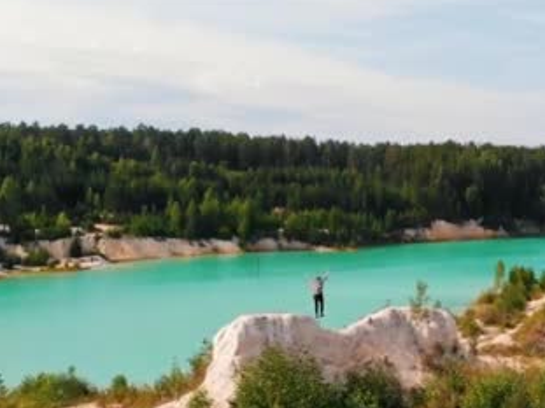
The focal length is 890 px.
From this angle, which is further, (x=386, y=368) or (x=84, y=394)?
(x=84, y=394)

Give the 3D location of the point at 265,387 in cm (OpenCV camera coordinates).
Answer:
(-9, 239, 1155)

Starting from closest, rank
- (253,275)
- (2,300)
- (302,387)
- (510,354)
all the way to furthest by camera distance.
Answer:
(302,387)
(510,354)
(2,300)
(253,275)

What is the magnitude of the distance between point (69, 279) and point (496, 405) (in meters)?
64.8

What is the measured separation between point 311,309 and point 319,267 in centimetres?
2978

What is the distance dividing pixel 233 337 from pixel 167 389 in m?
1.99

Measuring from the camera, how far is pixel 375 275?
67471 mm

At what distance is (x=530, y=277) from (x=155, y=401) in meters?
29.3

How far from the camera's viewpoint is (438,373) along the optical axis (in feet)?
45.8

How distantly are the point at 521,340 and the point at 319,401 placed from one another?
59.5ft

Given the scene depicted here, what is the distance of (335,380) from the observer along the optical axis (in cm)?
1275

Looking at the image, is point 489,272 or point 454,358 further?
point 489,272

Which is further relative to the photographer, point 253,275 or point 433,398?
point 253,275

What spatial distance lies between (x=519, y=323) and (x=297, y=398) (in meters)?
22.4

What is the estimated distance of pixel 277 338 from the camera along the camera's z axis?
43.1 ft

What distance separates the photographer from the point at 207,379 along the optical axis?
13.1m

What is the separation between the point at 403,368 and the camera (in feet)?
46.7

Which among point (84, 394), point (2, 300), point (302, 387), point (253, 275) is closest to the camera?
point (302, 387)

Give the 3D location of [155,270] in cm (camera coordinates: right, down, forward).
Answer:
(-1011, 580, 7854)

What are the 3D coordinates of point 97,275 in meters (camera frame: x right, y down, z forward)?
(-14.48, 6.01, 75.75)

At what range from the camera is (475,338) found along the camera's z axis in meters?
28.9

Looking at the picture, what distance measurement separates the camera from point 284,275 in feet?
231

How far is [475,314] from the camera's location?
34516 millimetres
